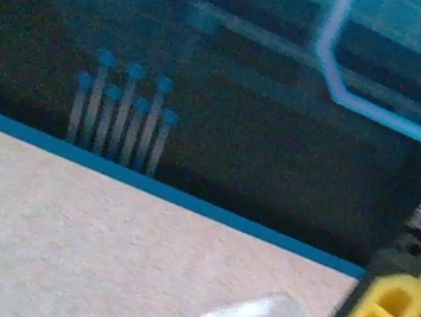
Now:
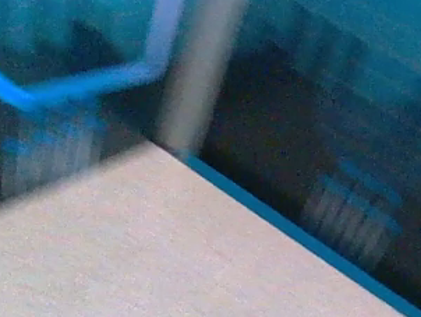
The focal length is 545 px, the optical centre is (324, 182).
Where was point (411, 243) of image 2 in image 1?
[198, 135]
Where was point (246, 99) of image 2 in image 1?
out of view
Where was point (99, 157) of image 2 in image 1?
out of view
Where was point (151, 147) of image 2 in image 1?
out of view
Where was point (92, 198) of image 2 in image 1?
out of view
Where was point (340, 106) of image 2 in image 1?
out of view
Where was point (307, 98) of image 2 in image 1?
out of view
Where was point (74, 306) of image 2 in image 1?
out of view
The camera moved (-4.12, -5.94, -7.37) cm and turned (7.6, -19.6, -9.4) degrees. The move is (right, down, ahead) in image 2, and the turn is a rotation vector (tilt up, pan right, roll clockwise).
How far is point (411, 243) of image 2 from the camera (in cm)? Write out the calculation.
Match in image 1: (198, 135)
Lens distortion: small
Without the rotation = (198, 135) rotated by (-7.6, 19.6, 9.4) degrees = (390, 204)
Shift in y = 204 - 243 = -39 px
Pixels from centre = 204 - 182 = 22 px
Depth = (focal length * move down - pixels from centre * move ahead) / shift = (545 * (-5.94) - 22 * (-7.37)) / (-39) = (-3237.3 - (-162.14)) / (-39) = -3075.16 / (-39) = 78.9 cm
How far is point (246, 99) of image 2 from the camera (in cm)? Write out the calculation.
Match in image 1: out of view, so can't triangulate
Depth by eye: about 81.8 cm
